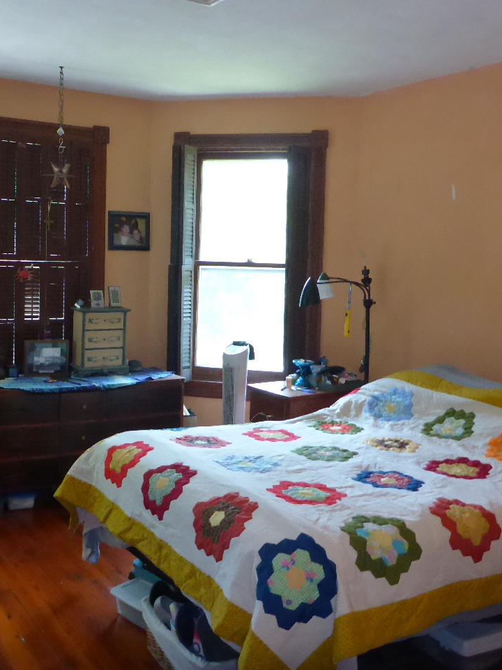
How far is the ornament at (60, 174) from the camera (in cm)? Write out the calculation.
Edges: (52, 162), (52, 188)
Real size ≈ 16.3 cm
Size in the image = 188 − 162 = 26 px
Focal length ≈ 720 px
Depth = focal length × real size ÷ size in the image = 720 × 16.3 ÷ 26 = 451.4 cm
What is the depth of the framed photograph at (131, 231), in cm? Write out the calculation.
Edges: (107, 231), (150, 231)
Real size ≈ 31.2 cm
Size in the image = 150 − 107 = 43 px
Depth = focal length × real size ÷ size in the image = 720 × 31.2 ÷ 43 = 522.4 cm
